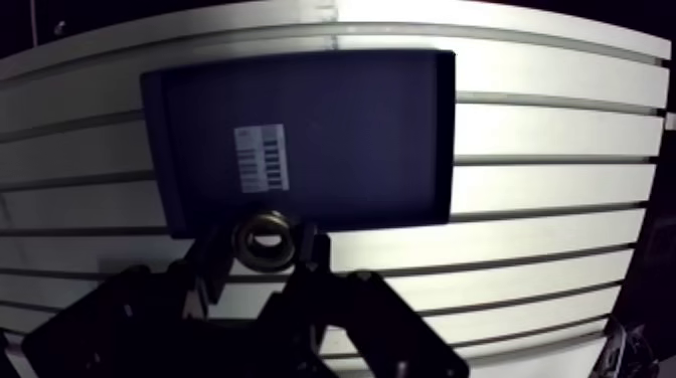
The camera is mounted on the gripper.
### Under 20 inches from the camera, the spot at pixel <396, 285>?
Yep

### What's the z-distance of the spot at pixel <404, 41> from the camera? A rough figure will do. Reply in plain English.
The estimated depth of the spot at pixel <404, 41> from the camera is 10 inches.

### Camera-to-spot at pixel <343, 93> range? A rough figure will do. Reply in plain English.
From the viewpoint of this photo, the spot at pixel <343, 93> is 10 inches away.

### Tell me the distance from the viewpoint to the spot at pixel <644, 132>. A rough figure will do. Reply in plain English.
The distance from the camera to the spot at pixel <644, 132> is 11 inches.

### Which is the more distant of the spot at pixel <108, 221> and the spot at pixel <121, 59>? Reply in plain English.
Between the spot at pixel <108, 221> and the spot at pixel <121, 59>, the more distant from the lens is the spot at pixel <108, 221>.

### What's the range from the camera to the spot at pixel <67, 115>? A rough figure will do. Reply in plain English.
Along the camera's viewing axis, the spot at pixel <67, 115> is 10 inches out.

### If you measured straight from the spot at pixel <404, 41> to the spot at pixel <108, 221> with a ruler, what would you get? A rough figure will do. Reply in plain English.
Going straight from the spot at pixel <404, 41> to the spot at pixel <108, 221> covers 11 inches.

